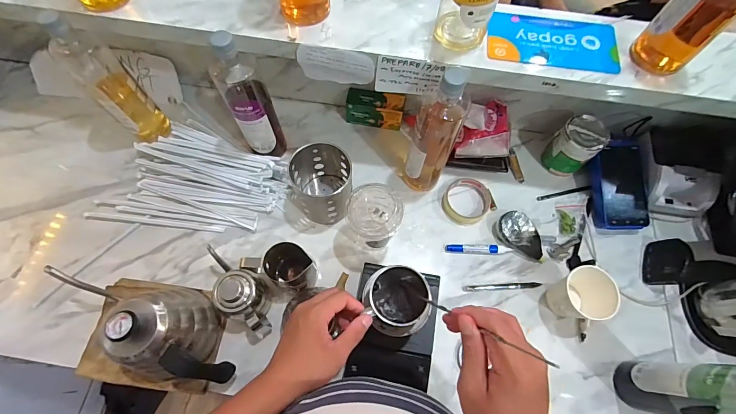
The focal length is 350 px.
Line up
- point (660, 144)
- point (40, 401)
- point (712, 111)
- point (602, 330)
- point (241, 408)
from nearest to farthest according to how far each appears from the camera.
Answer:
point (241, 408) < point (712, 111) < point (602, 330) < point (660, 144) < point (40, 401)

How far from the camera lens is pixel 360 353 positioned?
0.55m

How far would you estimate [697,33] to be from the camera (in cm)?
42.1

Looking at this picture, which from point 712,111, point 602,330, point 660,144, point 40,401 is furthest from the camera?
point 40,401

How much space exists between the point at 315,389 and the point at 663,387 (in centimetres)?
44.9

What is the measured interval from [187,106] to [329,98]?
0.979 ft

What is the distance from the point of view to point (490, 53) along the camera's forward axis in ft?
1.59

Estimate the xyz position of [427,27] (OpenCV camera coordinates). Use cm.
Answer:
(8.5, -25.5, 50.1)

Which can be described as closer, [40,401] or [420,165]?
[420,165]

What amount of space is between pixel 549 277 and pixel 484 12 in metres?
0.44

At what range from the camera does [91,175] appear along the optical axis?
0.69 metres

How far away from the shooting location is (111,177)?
26.97 inches

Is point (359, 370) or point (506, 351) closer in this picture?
point (506, 351)

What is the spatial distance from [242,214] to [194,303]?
177mm

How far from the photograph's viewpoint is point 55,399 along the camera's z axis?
1.06 meters

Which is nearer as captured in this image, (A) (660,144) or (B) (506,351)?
(B) (506,351)

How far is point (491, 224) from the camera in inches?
25.73

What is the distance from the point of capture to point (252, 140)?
0.64m

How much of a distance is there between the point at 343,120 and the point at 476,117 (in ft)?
0.90

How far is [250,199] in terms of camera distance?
650 mm

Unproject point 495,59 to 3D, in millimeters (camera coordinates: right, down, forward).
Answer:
(175, -202, 482)

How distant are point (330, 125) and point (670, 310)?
27.68 inches

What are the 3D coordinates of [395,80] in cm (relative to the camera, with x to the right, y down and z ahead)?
(4.1, -18.6, 52.0)
